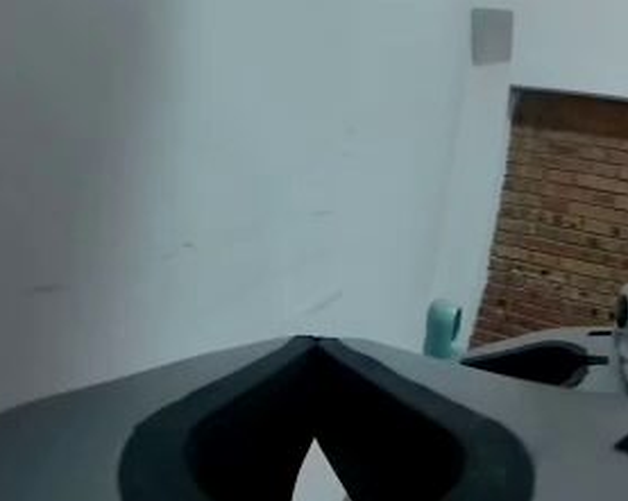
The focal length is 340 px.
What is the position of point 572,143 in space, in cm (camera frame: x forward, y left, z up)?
(116.2, -106.6, 38.7)

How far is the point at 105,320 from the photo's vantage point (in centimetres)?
16.7

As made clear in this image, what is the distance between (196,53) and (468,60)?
1.24 metres

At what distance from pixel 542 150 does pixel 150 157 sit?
1.53 m

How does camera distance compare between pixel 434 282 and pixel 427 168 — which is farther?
pixel 434 282

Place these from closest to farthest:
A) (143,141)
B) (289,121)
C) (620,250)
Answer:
(143,141)
(289,121)
(620,250)

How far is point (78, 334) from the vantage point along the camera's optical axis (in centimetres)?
15.4

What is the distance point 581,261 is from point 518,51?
0.90 m

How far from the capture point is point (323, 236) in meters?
0.36

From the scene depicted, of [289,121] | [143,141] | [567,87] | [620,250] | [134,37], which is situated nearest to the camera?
[134,37]

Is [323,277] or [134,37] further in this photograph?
[323,277]

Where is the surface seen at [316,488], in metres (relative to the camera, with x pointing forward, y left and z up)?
(0.554, -0.005, -0.410)

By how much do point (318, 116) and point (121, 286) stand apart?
0.22 meters

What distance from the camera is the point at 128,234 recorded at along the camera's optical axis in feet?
0.54

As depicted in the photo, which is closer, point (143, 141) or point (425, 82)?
point (143, 141)

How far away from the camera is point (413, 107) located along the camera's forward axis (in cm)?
55.7

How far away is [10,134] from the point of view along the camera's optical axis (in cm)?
10.2

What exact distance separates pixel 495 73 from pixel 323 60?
1.17m

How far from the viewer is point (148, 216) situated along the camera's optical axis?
0.569 ft

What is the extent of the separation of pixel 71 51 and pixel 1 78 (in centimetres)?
3.2

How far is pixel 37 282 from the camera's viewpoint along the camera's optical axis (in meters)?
0.13

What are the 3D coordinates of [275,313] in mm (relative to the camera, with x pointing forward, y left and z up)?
(316, 35, -58)

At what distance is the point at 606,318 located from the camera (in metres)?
1.22
